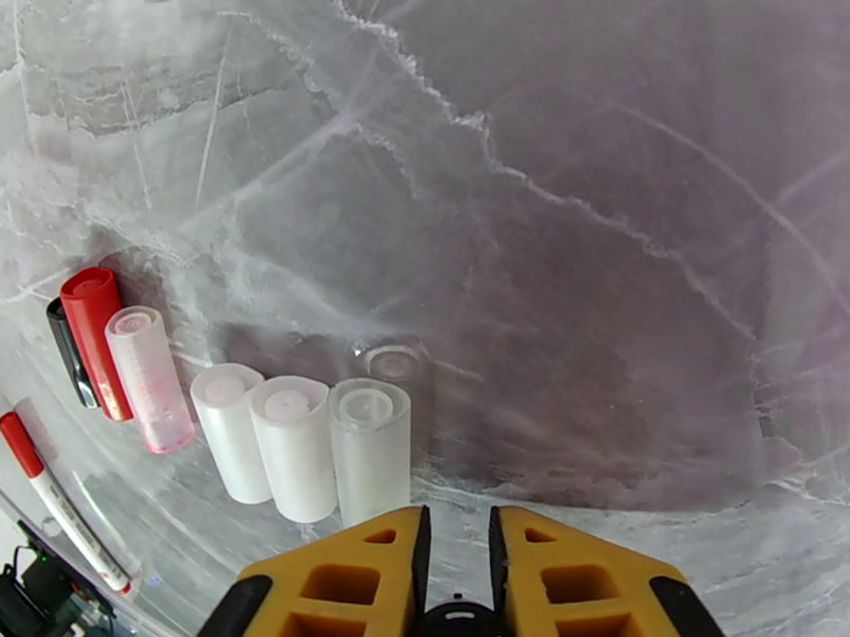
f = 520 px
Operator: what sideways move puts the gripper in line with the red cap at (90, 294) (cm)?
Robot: Should be 8.8 cm left.
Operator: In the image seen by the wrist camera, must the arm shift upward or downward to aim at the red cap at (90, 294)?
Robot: Should be up.
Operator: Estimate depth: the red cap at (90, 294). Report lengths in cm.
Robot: The red cap at (90, 294) sits about 9.6 cm away.
